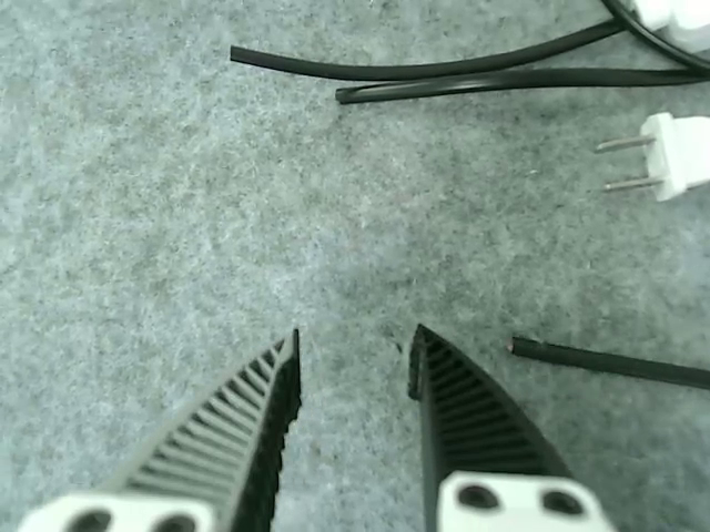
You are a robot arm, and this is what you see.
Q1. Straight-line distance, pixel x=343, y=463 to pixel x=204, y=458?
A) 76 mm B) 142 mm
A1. A) 76 mm

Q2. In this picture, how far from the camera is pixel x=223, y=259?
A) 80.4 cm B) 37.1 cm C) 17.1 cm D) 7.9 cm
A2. C) 17.1 cm

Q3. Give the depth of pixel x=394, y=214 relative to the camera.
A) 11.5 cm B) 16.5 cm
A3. B) 16.5 cm

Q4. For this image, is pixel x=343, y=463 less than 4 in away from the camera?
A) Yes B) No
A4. B) No

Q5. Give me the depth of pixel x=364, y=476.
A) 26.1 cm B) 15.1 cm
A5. B) 15.1 cm

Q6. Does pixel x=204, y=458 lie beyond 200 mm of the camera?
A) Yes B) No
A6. B) No

